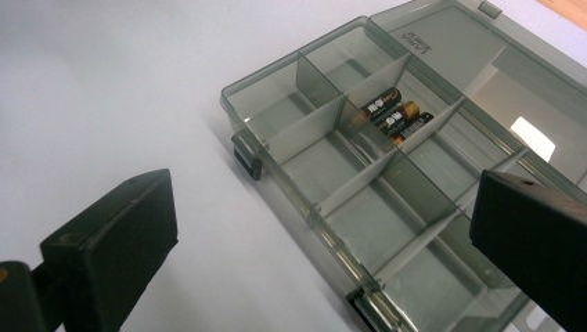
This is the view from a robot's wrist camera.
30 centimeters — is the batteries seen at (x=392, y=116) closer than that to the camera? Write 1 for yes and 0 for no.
1
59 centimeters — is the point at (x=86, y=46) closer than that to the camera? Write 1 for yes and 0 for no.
1
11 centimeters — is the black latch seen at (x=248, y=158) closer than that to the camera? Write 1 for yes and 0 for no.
0
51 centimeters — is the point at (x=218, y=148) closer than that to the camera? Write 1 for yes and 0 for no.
1
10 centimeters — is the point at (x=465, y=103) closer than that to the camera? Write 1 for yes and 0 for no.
0
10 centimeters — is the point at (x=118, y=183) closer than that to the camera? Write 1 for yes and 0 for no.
0
